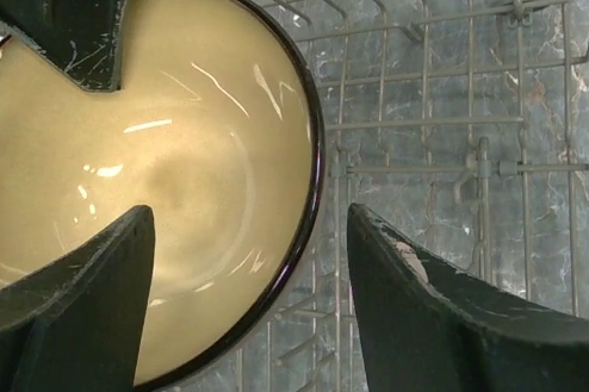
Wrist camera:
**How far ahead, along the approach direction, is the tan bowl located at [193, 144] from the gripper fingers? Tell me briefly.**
4.5 centimetres from the fingertips.

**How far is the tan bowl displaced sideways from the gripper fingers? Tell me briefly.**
Probably 2.1 centimetres to the left.

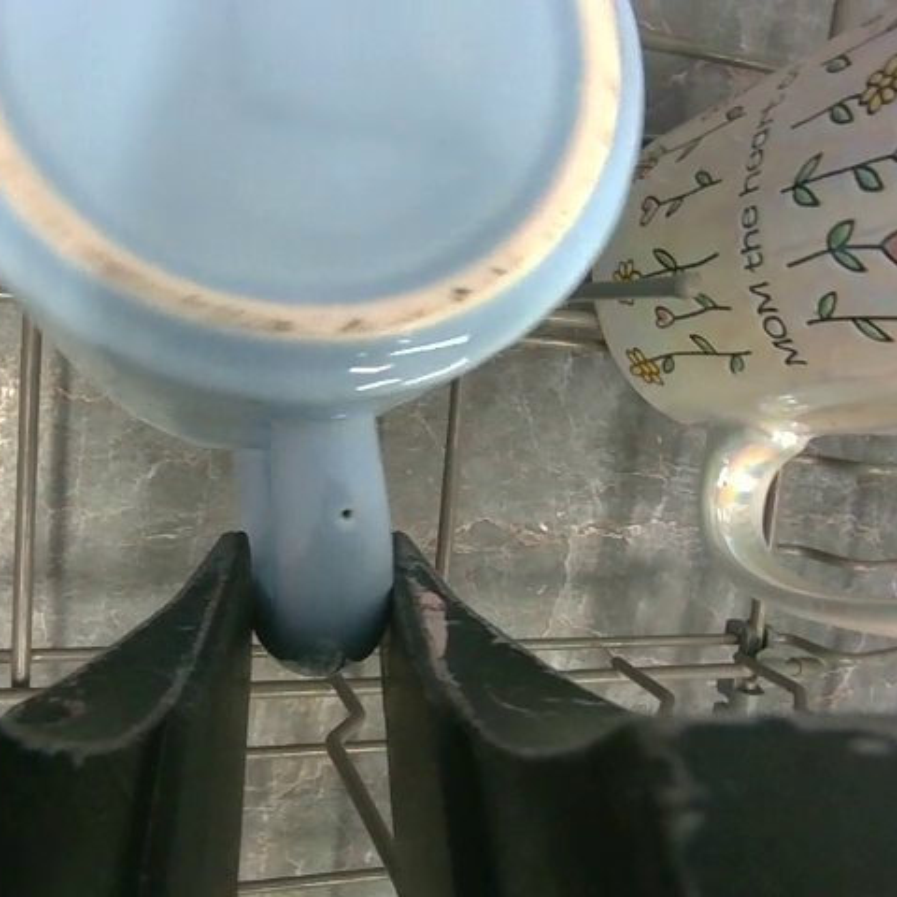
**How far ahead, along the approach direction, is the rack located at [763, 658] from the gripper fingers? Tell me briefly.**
2.5 centimetres from the fingertips.

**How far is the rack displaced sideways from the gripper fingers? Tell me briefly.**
Probably 13.5 centimetres to the right.

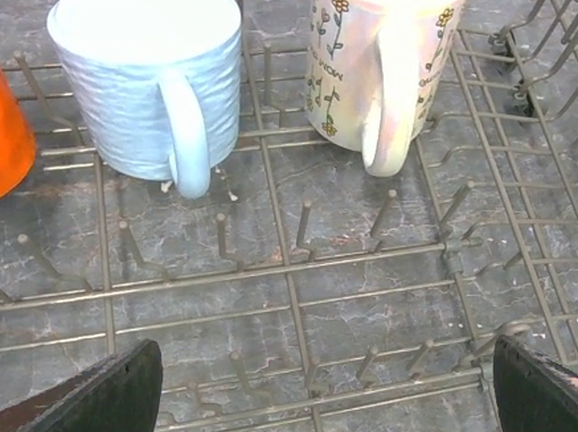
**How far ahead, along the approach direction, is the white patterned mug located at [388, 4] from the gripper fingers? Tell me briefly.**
21.1 centimetres from the fingertips.

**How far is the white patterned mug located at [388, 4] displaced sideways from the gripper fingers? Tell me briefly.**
Probably 3.1 centimetres to the right.

